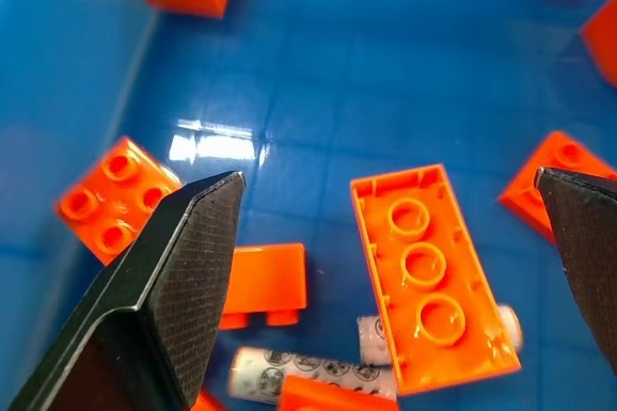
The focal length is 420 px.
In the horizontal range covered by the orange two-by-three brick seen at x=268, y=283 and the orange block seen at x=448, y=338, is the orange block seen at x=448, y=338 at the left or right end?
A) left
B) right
B

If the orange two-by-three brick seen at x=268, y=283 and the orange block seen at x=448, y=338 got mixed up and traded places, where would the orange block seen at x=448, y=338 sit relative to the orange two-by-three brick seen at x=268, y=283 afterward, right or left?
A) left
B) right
A

